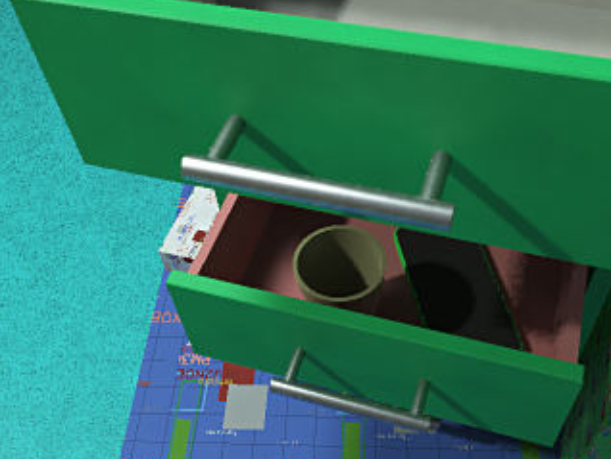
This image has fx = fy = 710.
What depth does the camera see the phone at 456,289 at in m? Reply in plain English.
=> Around 0.571 m.
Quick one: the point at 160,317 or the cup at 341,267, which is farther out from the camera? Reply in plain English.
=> Looks like the point at 160,317.
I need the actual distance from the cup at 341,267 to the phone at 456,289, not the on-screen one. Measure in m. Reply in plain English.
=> About 0.096 m.
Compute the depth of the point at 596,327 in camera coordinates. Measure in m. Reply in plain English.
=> It's about 0.688 m away.
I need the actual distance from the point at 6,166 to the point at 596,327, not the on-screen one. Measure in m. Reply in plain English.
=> Roughly 1.983 m in a straight line.
